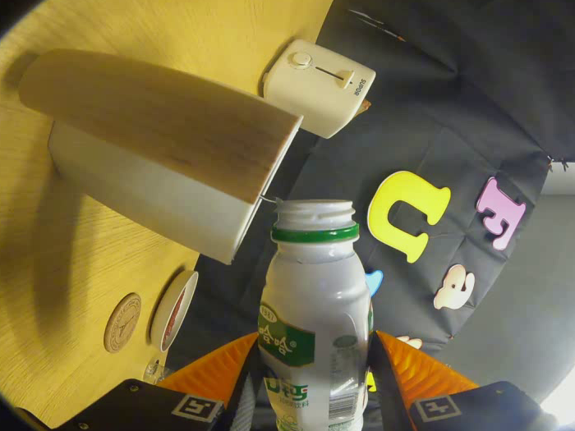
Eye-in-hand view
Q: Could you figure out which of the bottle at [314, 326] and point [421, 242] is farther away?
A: point [421, 242]
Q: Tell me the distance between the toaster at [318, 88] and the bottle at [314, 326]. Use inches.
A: 20.2 inches
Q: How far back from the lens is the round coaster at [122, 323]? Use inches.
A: 10.4 inches
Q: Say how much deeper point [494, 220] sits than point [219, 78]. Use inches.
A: 33.6 inches
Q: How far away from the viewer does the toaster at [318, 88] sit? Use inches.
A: 18.8 inches
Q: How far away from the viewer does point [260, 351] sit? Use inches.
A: 4.6 inches
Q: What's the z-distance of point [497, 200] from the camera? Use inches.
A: 44.0 inches
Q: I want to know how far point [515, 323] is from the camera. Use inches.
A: 46.1 inches
